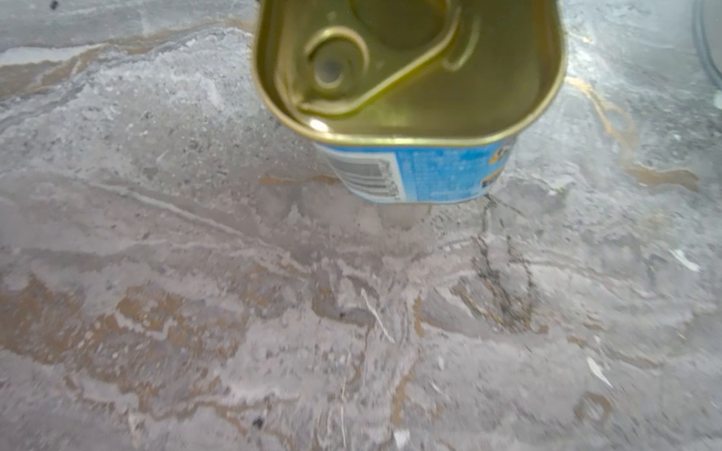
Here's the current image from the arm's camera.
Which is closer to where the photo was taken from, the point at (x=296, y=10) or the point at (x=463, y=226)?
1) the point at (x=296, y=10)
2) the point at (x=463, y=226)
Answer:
1) the point at (x=296, y=10)
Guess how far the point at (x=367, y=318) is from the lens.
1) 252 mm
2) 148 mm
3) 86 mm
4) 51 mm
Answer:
2) 148 mm
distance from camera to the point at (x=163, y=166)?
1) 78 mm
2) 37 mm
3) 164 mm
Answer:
3) 164 mm
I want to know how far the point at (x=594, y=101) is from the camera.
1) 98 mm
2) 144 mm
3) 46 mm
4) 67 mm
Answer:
2) 144 mm
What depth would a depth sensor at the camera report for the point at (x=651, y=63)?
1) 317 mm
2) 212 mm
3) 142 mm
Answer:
3) 142 mm
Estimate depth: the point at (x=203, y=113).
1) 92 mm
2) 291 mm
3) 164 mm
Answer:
3) 164 mm
